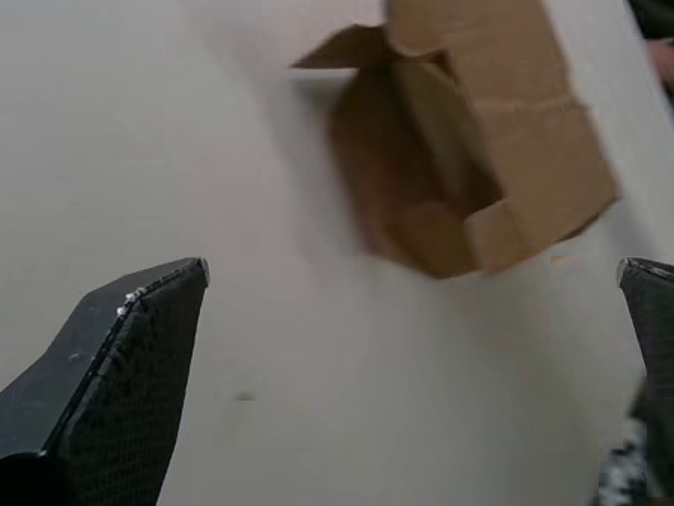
What distance is the spot at [124, 419] from the camera at?
Answer: 6.9 cm
How far back from the lens is the spot at [118, 417]?
Answer: 6.7 cm
Between the spot at [127, 454] and the spot at [480, 91], which is nearer the lens?
Answer: the spot at [127, 454]
What depth would a depth sensor at the camera report for the spot at [333, 301]?
Answer: 21.6 cm
Relative to the camera, is the spot at [331, 282] nearer than the spot at [109, 362]?
Answer: nope
